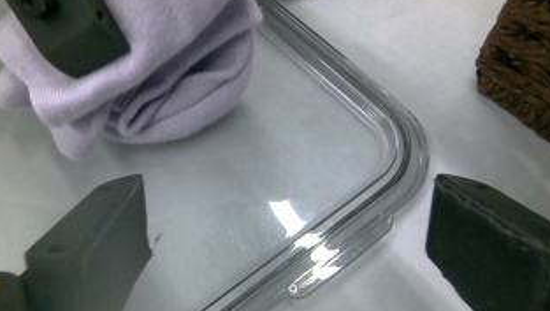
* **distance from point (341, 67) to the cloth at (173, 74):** 0.075 m
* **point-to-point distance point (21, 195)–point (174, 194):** 0.061 m
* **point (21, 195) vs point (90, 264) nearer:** Point (90, 264)
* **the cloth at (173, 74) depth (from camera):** 0.123 m
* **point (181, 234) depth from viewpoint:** 0.130 m
